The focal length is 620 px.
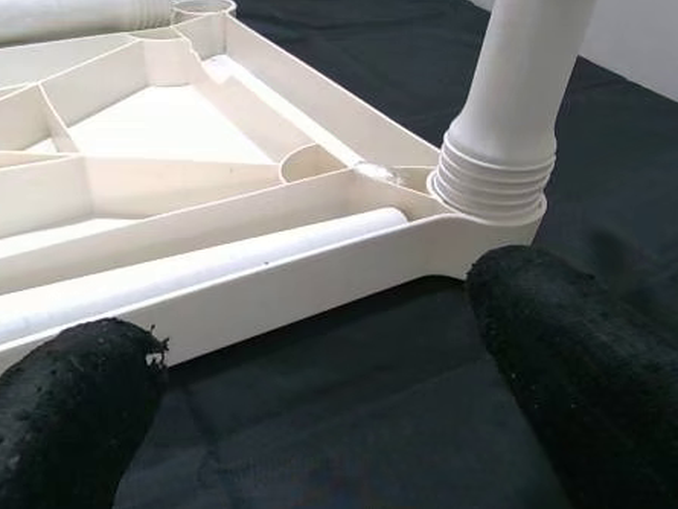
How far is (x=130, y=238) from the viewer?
22.6 cm

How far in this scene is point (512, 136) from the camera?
0.24m

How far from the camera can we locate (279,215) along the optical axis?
253mm

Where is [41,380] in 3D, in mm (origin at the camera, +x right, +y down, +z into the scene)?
(-35, 15, 69)

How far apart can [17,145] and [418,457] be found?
0.855 ft

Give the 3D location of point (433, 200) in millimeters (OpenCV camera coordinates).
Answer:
(38, -22, 255)

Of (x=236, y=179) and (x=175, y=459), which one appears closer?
(x=175, y=459)

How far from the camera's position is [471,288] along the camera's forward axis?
0.10 meters

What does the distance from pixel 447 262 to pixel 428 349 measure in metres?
0.04

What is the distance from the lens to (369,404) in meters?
0.21

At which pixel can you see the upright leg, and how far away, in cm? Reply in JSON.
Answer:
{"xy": [520, 72], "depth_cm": 23.1}

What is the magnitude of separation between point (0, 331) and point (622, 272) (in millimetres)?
251

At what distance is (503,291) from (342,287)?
14.2 cm

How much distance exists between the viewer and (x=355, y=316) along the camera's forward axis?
0.24 meters

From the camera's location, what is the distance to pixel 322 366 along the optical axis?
221 millimetres

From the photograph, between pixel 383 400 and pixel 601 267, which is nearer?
pixel 383 400

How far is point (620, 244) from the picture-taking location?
11.79 inches

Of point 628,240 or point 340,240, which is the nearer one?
point 340,240
